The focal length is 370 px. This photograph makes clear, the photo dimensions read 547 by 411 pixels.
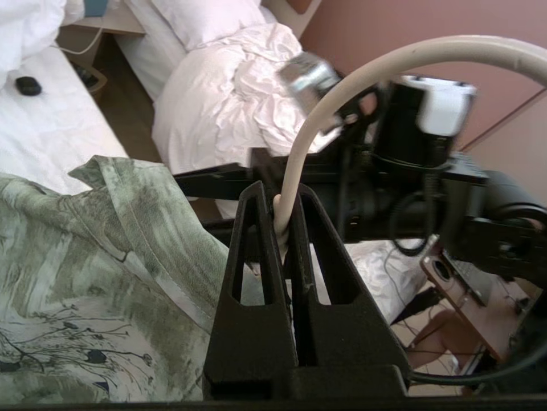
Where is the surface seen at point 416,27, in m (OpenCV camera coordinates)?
(0.790, -0.992, 2.141)

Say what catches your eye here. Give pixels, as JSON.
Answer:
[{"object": "hanger", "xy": [392, 57]}]

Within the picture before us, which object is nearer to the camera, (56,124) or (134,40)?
(56,124)

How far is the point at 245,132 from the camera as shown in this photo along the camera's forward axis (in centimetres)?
135.2

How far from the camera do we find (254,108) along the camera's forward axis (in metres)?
1.411

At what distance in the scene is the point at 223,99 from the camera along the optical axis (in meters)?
1.380

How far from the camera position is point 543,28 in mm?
1879

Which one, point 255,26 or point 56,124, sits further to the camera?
point 255,26

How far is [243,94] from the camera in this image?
1.428 meters

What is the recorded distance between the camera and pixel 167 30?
1.566 m

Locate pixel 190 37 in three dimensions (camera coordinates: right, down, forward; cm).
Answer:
(-34.0, -68.1, 148.5)

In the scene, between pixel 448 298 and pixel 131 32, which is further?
pixel 131 32

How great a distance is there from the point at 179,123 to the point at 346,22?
1.486 meters

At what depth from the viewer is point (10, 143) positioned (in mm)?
841

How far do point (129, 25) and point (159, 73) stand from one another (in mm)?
246

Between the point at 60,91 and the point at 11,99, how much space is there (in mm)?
144

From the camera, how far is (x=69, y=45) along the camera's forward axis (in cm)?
142.9

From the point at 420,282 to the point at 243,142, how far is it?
35.45 inches
